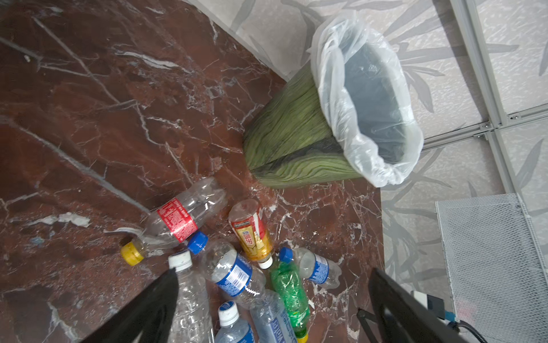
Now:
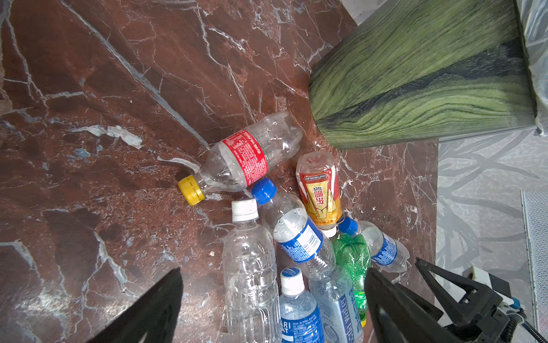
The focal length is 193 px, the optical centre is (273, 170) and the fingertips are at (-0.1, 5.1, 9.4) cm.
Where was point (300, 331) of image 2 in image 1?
out of view
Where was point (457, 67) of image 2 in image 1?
[316, 145]
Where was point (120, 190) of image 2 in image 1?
[70, 263]
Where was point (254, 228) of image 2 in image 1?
[188, 275]
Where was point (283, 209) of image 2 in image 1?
[214, 255]
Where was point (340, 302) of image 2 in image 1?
[272, 324]
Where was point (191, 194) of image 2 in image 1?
[130, 257]
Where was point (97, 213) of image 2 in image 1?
[50, 286]
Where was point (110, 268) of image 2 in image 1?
[62, 330]
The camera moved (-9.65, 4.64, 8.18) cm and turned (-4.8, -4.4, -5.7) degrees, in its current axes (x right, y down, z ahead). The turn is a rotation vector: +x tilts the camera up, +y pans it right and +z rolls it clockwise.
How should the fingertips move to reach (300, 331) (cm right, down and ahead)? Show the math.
In image 1: out of view, so can't triangulate
Depth: about 23.3 cm
Right of the camera: about 3.3 cm
Down from the camera: about 18.2 cm
Offset = (right, down, depth) - fingertips = (3.3, 18.2, 23.3) - (-0.1, 5.1, 9.4) = (3.4, 13.1, 13.9) cm
Is that point where the fingertips would close? no
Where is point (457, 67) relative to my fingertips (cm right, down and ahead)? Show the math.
In image 1: (316, 145)
Lens distortion: small
Without the rotation = (316, 145) rotated by (4.8, 4.4, 5.7) degrees = (336, 133)
Shift in x = 336 - 457 = -121 px
Pixels from centre = 336 - 273 = 63 px
Depth = (focal length * move right - pixels from centre * move ahead) / shift = (193 * (-9.65) - 63 * 8.18) / (-121) = (-1862.45 - 515.34) / (-121) = -2377.79 / (-121) = 19.7 cm
Right of the camera: about 19.0 cm
Down from the camera: about -9.9 cm
Offset = (right, down, depth) - fingertips = (19.0, -9.9, 19.7) - (-0.1, 5.1, 9.4) = (19.1, -15.0, 10.3) cm
Is that point where the fingertips would close? no
